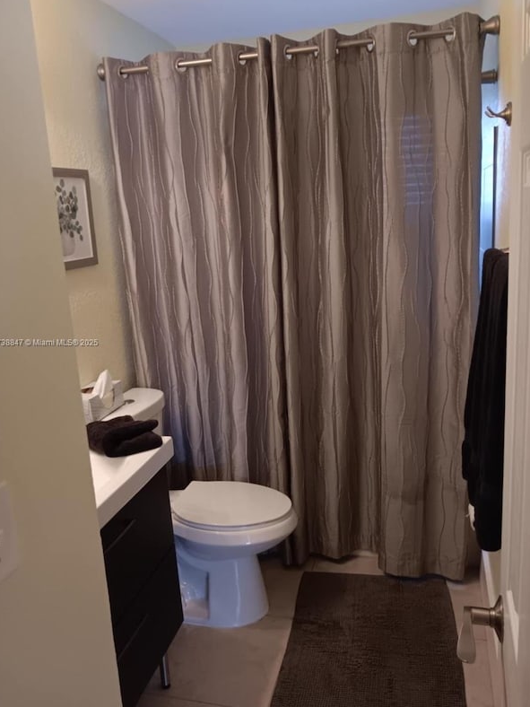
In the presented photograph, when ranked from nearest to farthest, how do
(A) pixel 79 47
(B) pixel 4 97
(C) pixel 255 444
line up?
(B) pixel 4 97, (A) pixel 79 47, (C) pixel 255 444

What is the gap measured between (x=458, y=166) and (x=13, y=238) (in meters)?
1.74

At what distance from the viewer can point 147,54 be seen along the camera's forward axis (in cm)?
255

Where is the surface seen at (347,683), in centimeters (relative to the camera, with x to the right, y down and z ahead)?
(27, 109, 196)

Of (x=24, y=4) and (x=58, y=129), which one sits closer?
(x=24, y=4)

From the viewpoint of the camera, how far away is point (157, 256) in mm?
2394

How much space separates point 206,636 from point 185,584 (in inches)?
9.3

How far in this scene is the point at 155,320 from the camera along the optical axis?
2469 mm

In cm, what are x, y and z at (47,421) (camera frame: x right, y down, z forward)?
(-30, 9, 82)

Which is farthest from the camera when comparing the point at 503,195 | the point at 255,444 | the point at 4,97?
the point at 255,444

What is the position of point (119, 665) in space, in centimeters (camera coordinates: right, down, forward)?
(-39, 83, 159)

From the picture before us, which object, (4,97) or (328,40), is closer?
(4,97)

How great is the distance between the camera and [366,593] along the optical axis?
7.88 feet

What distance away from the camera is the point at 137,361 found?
250cm

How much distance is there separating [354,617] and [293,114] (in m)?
1.92

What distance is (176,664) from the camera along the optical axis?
6.97ft

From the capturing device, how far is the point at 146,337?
2469 mm

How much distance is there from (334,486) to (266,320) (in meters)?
0.76

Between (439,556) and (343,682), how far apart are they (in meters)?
0.69

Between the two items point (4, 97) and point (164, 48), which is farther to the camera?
point (164, 48)

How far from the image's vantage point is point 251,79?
2193 mm

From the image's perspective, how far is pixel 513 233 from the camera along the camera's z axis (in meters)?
0.86

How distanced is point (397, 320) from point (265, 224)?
0.62 meters
